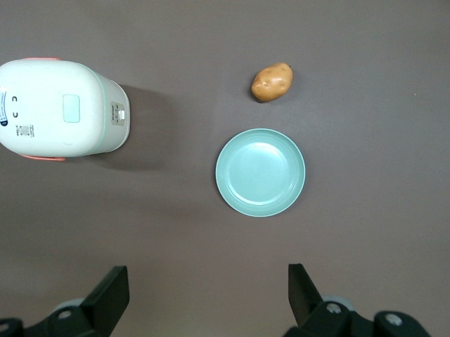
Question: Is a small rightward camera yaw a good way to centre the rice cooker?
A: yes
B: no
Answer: B

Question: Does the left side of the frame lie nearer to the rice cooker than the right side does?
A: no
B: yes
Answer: B

